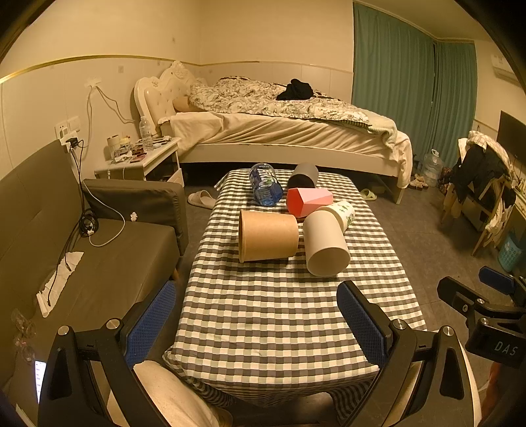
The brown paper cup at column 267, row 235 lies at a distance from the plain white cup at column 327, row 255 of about 0.096 meters.
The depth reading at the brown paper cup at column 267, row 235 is 0.294 meters.
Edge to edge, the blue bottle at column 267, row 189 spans 0.061 meters.
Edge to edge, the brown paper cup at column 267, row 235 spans 0.091 meters.
